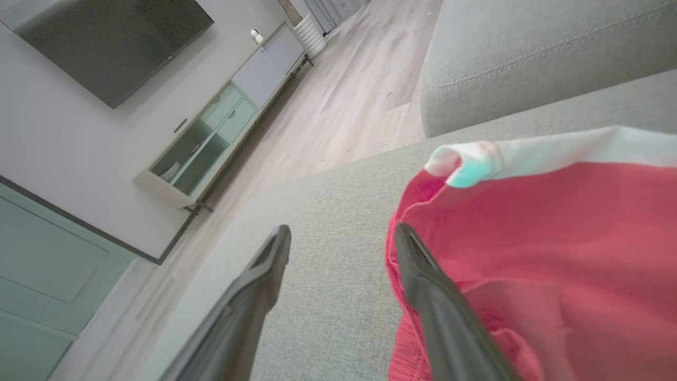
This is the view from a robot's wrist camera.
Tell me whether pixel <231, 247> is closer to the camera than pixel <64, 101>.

yes

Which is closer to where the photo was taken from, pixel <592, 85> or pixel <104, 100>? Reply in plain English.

pixel <592, 85>

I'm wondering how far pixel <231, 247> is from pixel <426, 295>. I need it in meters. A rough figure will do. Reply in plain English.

It comes to 0.4 metres.

